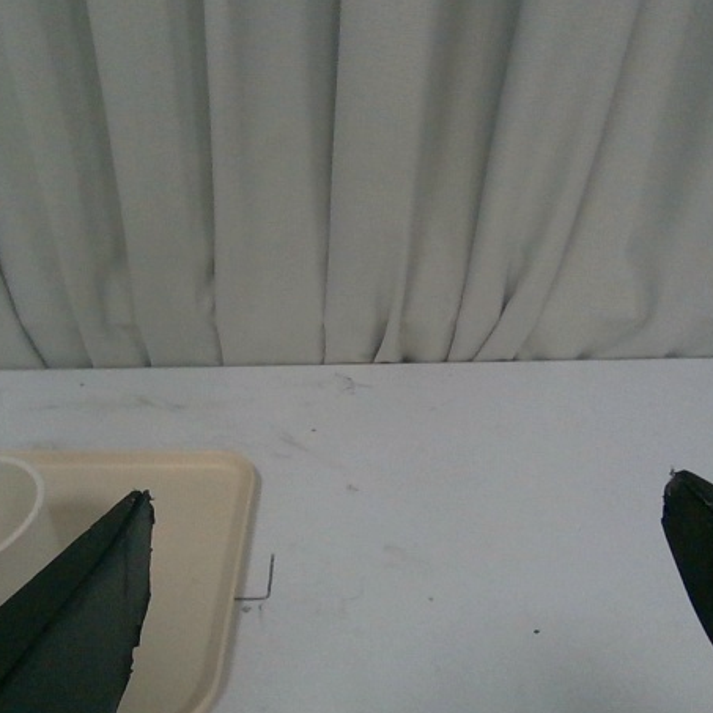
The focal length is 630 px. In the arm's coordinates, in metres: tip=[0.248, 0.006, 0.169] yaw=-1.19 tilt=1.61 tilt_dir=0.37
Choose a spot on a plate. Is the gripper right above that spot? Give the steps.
Plate: at (206, 550)
Where the gripper would land: below the picture
Gap right in the picture ≈ -0.098 m
Gap up in the picture ≈ 0.243 m
Picture right, in the arm's axes = (cos(yaw), sin(yaw)) = (cos(-1.19), sin(-1.19)) = (0.372, -0.928)
Picture up, in the arm's axes = (-sin(yaw), cos(yaw)) = (0.928, 0.372)
Move = gap right · picture right + gap up · picture up = -0.098 · (0.372, -0.928) + 0.243 · (0.928, 0.372) = (0.189, 0.181) m
Goal = tip + move = (0.248, 0.006) + (0.189, 0.181) = (0.437, 0.187) m
Length of the move = √(0.189² + 0.181²) = 0.262 m
Lined up (within 0.02 m)? 0.262 ≥ 0.02, so no
